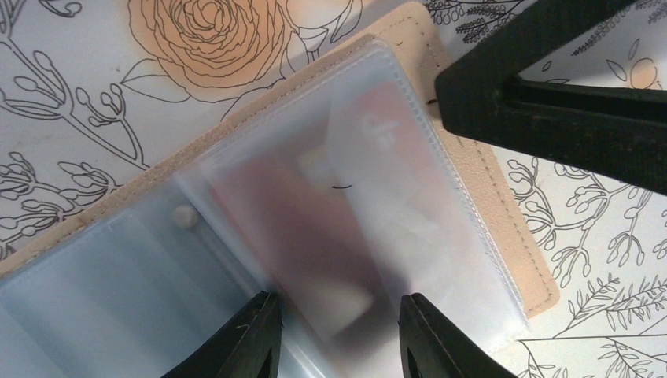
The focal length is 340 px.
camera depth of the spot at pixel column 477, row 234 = 10.1 centimetres
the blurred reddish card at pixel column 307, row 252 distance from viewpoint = 9.1 centimetres
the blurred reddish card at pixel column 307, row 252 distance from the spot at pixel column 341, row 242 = 1.0 centimetres
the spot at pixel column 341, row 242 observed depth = 9.2 centimetres
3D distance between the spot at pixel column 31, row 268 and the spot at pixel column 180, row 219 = 3.6 centimetres
